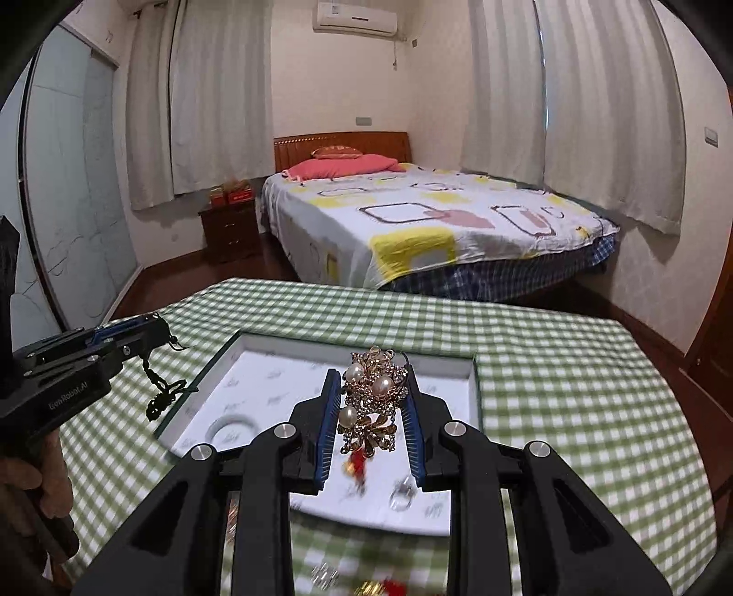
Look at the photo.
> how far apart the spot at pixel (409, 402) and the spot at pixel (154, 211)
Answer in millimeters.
My estimate is 2734 mm.
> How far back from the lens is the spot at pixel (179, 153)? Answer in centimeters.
163.8 cm or so.
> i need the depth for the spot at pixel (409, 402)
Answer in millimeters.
97 mm.
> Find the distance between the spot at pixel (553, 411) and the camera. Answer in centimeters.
Looks like 27.0 cm.
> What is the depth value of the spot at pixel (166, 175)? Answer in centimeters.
Looks like 165.8 cm.
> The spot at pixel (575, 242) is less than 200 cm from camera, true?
Yep
